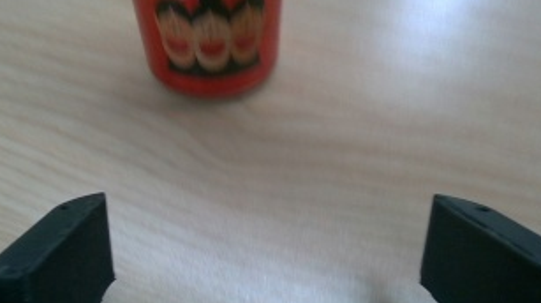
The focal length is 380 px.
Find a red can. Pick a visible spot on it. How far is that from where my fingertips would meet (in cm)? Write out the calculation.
Where the fingertips would meet: pixel (262, 214), depth ≈ 11.2 cm
Red can: pixel (208, 20), depth ≈ 12.8 cm
Forward = object depth − fingertip depth = 12.8 − 11.2 = 1.6 cm
Right of the fingertips ≈ -1.7 cm
Down from the fingertips ≈ -6.4 cm
Straight-line distance = √(forward² + right² + down²) = √(1.6² + (-1.7)² + (-6.4)²) = 6.8 cm
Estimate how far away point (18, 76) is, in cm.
17.0
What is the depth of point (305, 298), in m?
0.115
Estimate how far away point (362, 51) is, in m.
0.175
